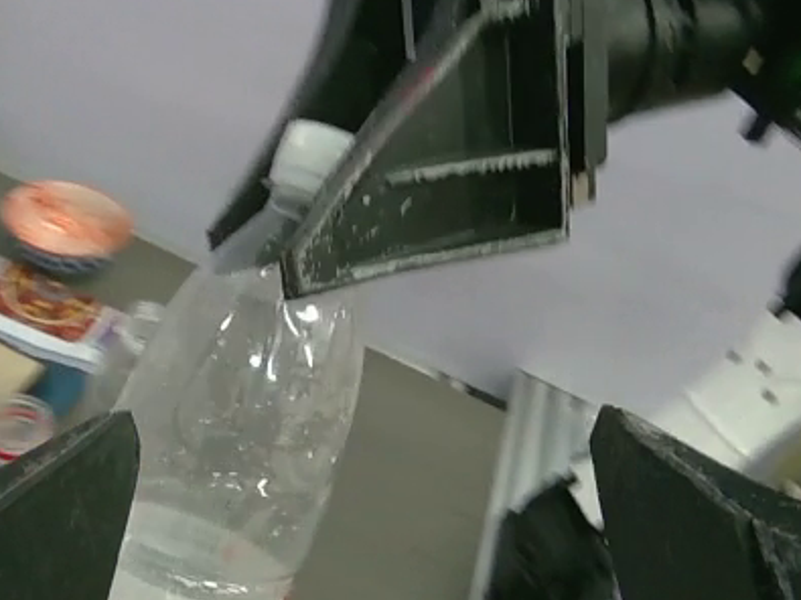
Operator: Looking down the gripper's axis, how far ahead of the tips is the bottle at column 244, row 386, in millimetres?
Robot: about 30 millimetres
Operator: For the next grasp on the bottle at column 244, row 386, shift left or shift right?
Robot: left
